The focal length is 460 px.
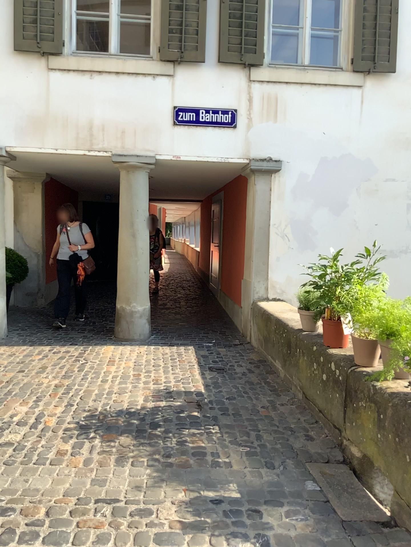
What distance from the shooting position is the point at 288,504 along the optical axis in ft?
7.97

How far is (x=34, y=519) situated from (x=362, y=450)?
1883mm

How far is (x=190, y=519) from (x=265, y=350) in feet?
9.39

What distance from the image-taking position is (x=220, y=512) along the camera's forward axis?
2320mm

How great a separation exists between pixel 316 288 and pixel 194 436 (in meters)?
1.40

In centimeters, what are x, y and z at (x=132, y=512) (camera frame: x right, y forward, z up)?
(-37, 227, -120)

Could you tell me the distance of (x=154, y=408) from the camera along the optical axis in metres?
3.59

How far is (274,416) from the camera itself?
3.53 m

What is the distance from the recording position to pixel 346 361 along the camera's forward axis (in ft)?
9.86

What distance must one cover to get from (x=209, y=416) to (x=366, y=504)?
1311mm

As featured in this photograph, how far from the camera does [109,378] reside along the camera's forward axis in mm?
4238

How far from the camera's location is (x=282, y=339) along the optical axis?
4.34 meters

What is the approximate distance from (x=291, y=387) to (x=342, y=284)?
1221 mm

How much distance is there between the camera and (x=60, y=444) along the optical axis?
9.57 ft

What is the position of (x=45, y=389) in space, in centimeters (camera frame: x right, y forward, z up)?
(-137, 387, -99)

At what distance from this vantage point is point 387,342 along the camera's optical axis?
275 centimetres

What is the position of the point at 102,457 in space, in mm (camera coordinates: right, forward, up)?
(-635, 2791, -1137)
